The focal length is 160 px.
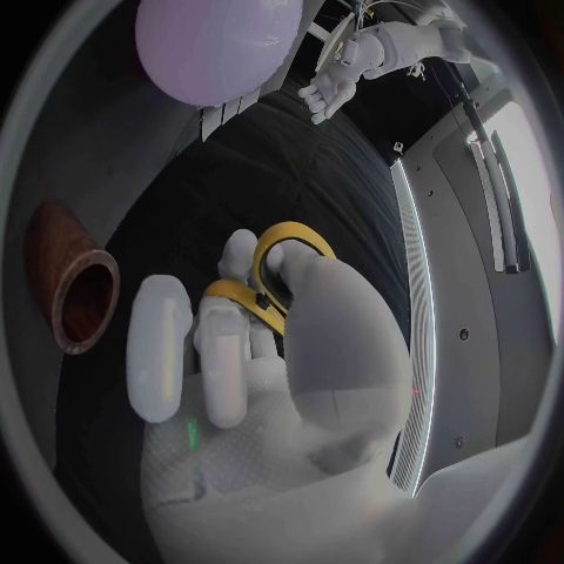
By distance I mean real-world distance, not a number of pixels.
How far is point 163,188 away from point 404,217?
2.244 m

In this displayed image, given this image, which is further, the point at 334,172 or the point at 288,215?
the point at 334,172

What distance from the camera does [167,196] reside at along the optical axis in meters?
0.511

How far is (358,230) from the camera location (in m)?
1.023

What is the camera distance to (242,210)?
2.118 feet

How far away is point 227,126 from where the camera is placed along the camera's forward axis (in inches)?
28.78

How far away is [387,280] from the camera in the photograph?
3.501 feet

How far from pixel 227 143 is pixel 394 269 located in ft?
4.769

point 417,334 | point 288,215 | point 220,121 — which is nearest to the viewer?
point 220,121

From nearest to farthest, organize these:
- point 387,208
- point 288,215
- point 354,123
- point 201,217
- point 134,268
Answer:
point 134,268
point 201,217
point 288,215
point 387,208
point 354,123

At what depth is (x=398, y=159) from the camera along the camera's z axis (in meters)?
1.836

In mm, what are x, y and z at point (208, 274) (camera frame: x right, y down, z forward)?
(-242, -19, 528)

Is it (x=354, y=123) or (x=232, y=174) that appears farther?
(x=354, y=123)

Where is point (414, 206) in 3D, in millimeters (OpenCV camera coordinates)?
(1644, -723, 1403)

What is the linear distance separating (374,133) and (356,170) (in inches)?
52.70

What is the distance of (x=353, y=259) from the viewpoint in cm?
91.8

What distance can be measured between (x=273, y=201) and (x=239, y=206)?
17.7cm

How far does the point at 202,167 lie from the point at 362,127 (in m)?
2.521

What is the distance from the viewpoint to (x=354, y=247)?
951mm

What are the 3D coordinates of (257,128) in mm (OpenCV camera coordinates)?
(-123, -777, 826)

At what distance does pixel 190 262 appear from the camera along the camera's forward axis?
0.508m

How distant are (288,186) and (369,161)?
4.952ft

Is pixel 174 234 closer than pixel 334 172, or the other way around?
pixel 174 234
